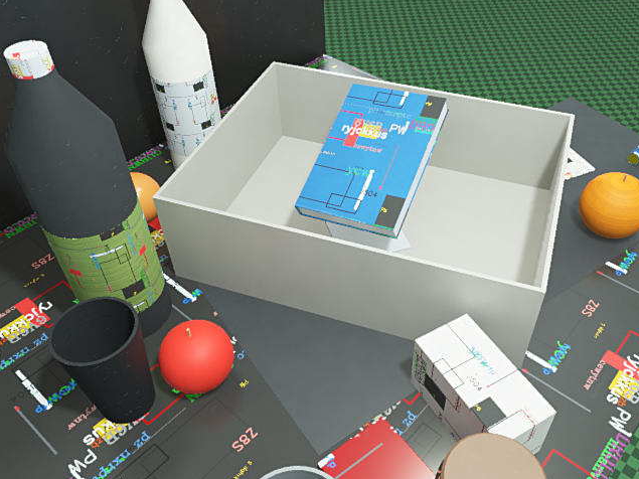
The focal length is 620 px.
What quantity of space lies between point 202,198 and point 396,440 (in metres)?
0.365

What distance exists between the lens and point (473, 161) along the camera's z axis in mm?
825

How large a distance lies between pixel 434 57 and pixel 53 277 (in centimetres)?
237.3

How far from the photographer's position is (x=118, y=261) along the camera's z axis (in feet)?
1.934

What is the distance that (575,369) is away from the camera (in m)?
0.613

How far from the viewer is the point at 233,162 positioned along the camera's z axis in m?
0.795

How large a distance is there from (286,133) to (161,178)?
7.50 inches

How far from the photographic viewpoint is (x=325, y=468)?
0.527m

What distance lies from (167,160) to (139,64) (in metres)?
0.134

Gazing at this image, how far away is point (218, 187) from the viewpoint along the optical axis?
77.2cm

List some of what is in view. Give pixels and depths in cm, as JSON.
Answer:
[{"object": "cup", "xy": [97, 339], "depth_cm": 58.8}, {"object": "book", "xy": [373, 159], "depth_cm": 69.8}, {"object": "bottle", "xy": [82, 188], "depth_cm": 52.5}]

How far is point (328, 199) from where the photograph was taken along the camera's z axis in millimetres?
691

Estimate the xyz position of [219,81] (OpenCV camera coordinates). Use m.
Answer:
(-0.153, -0.245, 0.964)

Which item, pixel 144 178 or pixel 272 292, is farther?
pixel 144 178

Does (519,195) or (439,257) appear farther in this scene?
(519,195)

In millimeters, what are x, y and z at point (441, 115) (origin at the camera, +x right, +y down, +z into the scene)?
(141, -144, 708)

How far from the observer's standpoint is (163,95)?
773mm

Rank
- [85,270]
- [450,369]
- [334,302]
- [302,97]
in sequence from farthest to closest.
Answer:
[302,97]
[334,302]
[85,270]
[450,369]
